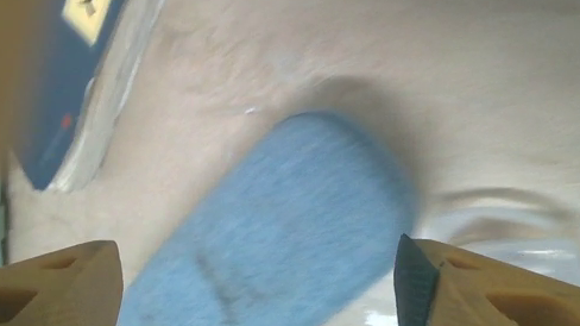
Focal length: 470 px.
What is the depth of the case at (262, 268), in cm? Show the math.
Actual size ≈ 5.9 cm
Edges: (198, 205), (319, 325)
Apparent size = √((319 − 198)² + (325 − 205)²) = 170 px
Depth = focal length × actual size ÷ apparent size = 470 × 5.9 ÷ 170 = 16.3 cm
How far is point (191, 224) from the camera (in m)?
0.176
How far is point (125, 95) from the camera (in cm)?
23.1
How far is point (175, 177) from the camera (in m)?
0.219
